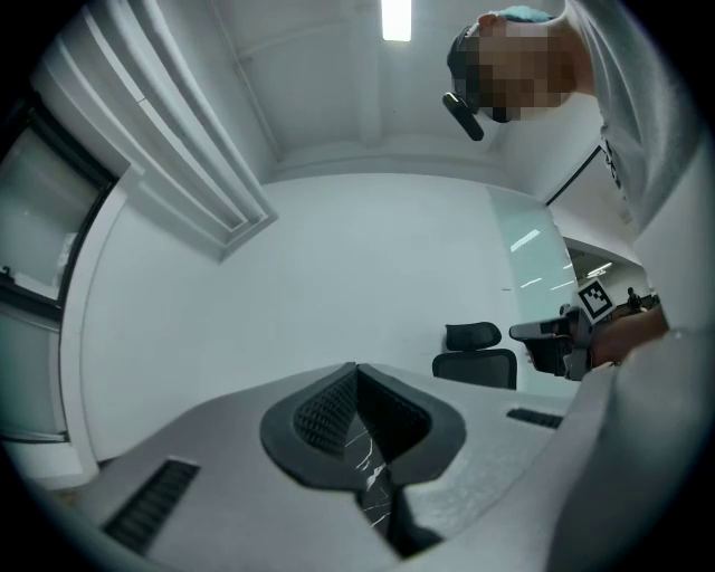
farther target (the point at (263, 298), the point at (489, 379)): point at (263, 298)
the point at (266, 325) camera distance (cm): 106
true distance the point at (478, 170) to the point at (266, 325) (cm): 289
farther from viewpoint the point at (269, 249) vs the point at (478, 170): point at (478, 170)
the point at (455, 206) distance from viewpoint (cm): 125
